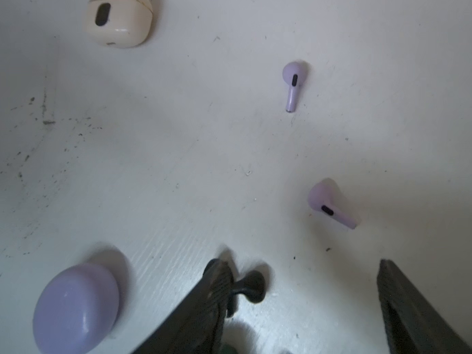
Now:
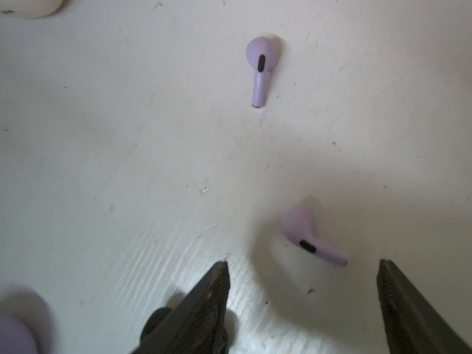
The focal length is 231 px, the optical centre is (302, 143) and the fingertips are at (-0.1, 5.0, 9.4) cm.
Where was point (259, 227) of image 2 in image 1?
[290, 200]
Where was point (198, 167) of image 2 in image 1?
[244, 156]
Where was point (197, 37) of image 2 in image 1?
[245, 61]
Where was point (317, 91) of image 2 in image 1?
[334, 101]
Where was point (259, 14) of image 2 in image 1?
[292, 45]
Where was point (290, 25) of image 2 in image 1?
[314, 53]
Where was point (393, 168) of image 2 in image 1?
[392, 158]
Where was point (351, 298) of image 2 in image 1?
[359, 254]
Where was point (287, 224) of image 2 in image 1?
[311, 197]
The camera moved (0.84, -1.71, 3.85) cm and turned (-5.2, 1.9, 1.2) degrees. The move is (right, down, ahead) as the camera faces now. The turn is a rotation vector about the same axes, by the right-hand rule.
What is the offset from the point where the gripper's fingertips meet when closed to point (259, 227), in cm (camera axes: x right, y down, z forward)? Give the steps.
Match in image 1: (290, 200)
Lens distortion: small
With the camera's turn undone = (290, 200) rotated by (5.2, -1.9, -1.2) degrees = (284, 179)
Parallax in y = 179 - 227 = -48 px
Pixels from centre = 179 - 143 = 36 px
Depth = (focal length × move down - pixels from centre × move ahead) / parallax = (231 × (-1.71) - 36 × 3.85) / (-48) = (-395.01 - 138.6) / (-48) = -533.61 / (-48) = 11.1 cm
Right of the camera ≈ -2.1 cm
Down from the camera ≈ 3.8 cm
From the fingertips = (right, down, depth) - fingertips = (-2.1, 3.8, 11.1) - (-0.1, 5.0, 9.4) = (-2.0, -1.2, 1.7) cm
Between the fingers? no
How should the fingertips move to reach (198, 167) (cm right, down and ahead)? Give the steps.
Match in image 1: (244, 156)
Lens distortion: small
With the camera's turn undone = (244, 156) rotated by (5.2, -1.9, -1.2) degrees = (236, 136)
Parallax in x = 236 - 198 = 38 px
Pixels from centre = 236 - 302 = -66 px
Depth = (focal length × move right - pixels from centre × move ahead) / parallax = (231 × 0.84 - (-66) × 3.85) / 38 = (194.04 - (-254.1)) / 38 = 448.14 / 38 = 11.8 cm
Right of the camera = (x - centre x) × depth / focal length = (198 - 302) × 11.8 / 231 = -5.3 cm
Down from the camera = (y - centre y) × depth / focal length = (167 - 143) × 11.8 / 231 = 1.2 cm
From the fingertips = (right, down, depth) - fingertips = (-5.3, 1.2, 11.8) - (-0.1, 5.0, 9.4) = (-5.2, -3.8, 2.4) cm
Between the fingers? no
